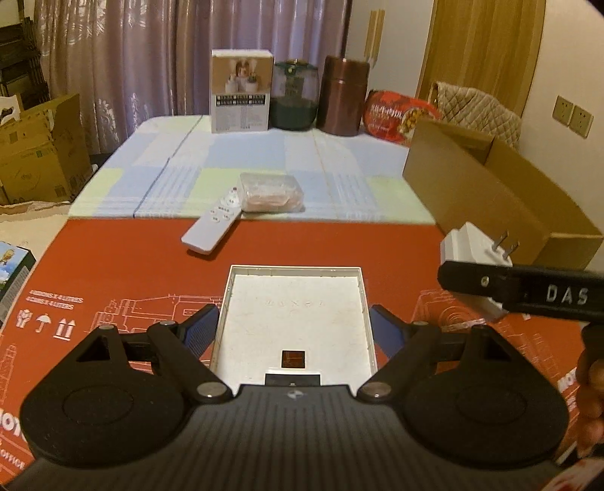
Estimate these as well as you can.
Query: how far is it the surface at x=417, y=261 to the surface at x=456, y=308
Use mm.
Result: approximately 83 millimeters
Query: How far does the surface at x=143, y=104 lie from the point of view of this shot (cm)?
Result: approximately 130.2 centimeters
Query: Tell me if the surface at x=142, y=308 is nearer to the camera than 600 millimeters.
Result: yes
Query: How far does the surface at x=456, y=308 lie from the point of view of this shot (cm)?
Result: approximately 29.0 centimeters
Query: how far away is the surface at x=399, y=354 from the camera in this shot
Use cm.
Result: approximately 7.6 centimeters
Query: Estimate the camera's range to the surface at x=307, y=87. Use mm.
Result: approximately 582 millimeters
